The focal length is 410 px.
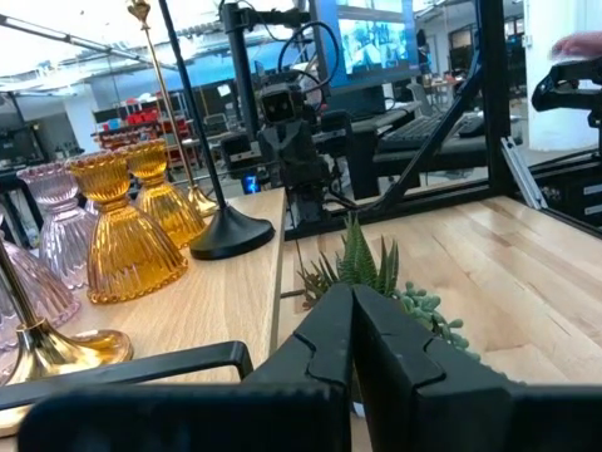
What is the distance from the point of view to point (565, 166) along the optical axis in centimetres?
67.5

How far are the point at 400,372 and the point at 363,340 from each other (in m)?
0.024

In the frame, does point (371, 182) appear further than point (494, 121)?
Yes

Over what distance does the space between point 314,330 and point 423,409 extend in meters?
0.026

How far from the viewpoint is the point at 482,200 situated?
63.8 cm

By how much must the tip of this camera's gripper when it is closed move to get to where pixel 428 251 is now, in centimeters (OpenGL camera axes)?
(14.2, -1.1, -38.3)

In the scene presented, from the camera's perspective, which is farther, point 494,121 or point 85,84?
point 85,84

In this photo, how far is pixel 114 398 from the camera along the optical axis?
0.117 feet

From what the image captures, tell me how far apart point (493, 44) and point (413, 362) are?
0.717 metres

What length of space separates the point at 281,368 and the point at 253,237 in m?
0.290

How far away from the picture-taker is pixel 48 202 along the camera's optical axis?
309 mm

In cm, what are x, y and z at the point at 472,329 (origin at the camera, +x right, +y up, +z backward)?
(14.9, -9.0, -34.8)

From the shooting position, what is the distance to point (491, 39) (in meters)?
0.636

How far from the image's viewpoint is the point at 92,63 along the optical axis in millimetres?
3522

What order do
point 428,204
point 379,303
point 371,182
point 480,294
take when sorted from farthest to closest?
1. point 371,182
2. point 428,204
3. point 480,294
4. point 379,303

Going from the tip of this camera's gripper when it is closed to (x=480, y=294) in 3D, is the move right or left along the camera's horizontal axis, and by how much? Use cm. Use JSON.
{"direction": "right", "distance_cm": 16.3}

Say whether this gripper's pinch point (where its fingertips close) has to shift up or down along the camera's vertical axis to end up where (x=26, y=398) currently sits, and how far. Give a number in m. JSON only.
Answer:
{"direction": "down", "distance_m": 0.040}

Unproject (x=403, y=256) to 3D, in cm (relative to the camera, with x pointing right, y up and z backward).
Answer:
(12.6, -3.8, -49.5)

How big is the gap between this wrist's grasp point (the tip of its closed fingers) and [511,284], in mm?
349

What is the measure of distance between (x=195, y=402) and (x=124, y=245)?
282 millimetres

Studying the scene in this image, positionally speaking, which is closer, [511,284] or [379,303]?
[379,303]

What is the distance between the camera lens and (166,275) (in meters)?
0.304

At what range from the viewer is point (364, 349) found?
87 mm

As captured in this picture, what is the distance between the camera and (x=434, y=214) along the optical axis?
600 mm

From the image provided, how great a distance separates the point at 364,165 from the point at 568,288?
64.4cm

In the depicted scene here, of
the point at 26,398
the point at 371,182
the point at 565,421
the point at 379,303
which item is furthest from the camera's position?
the point at 371,182

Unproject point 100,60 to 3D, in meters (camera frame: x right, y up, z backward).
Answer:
(-1.716, 1.416, -3.530)
